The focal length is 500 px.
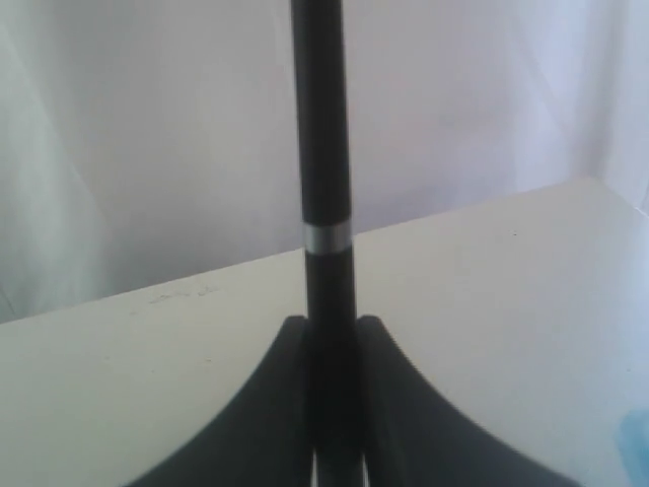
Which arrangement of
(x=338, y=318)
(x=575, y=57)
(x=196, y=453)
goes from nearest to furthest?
(x=196, y=453), (x=338, y=318), (x=575, y=57)

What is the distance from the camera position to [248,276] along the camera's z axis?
0.520 m

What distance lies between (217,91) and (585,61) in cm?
40.4

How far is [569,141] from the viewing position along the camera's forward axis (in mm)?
596

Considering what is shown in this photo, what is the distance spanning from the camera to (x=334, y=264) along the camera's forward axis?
0.302ft

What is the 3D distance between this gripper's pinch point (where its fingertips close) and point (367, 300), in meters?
0.342

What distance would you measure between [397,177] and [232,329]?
268mm

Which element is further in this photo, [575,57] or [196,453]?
[575,57]

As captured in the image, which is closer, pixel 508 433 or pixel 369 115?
pixel 508 433

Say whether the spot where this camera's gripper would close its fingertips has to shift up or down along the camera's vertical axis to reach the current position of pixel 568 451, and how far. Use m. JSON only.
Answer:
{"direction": "down", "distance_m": 0.108}

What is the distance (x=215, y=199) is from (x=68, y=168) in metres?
0.162

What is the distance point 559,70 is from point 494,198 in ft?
0.522

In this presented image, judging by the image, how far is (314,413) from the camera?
9.9 centimetres

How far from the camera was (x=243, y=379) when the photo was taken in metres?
0.404

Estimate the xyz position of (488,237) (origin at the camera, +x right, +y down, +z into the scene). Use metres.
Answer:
(0.166, 0.017, 0.506)

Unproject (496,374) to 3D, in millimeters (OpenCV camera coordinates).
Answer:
(126, 112, 367)

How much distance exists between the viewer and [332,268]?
0.092 metres

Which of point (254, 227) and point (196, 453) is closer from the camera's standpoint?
point (196, 453)

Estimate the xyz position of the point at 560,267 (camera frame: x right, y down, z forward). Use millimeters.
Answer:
(212, 41, 452)

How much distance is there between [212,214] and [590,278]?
15.89 inches

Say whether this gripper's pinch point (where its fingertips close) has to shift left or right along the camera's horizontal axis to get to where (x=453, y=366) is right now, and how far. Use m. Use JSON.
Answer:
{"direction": "right", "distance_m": 0.097}

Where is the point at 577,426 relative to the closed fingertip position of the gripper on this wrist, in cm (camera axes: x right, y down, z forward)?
(16.1, 9.8, 20.4)

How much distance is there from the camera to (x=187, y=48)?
0.508 metres

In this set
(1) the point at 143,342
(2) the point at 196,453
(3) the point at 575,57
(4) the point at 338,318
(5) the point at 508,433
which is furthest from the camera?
(3) the point at 575,57

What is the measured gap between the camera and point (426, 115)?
568 millimetres

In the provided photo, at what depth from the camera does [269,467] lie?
6.3 cm

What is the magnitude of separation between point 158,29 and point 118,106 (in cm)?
9.2
